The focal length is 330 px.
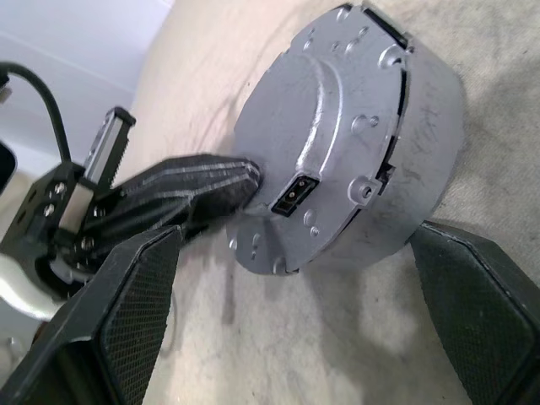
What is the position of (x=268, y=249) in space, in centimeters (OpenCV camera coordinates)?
(0.1, 1.6, 11.2)

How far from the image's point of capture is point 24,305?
14.0cm

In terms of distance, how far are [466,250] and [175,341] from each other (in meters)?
0.202

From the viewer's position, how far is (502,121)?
3.46 inches

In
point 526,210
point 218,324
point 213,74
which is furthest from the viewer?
point 213,74

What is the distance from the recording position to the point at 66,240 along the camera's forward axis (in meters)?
0.130

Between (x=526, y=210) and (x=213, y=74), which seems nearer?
(x=526, y=210)

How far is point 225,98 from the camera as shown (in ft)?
0.827

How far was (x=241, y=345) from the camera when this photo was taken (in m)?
0.160

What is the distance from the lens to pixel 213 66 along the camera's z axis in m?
0.293

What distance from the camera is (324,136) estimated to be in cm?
9.4

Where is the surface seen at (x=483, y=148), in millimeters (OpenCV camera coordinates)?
(59, -15, 91)

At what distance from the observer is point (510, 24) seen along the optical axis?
92 millimetres

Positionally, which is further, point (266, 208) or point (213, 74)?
point (213, 74)

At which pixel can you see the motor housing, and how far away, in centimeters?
(371, 152), 8.3 centimeters

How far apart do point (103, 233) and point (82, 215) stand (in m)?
0.016

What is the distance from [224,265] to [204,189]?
0.301 ft

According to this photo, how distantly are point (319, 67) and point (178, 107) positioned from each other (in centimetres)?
29.2
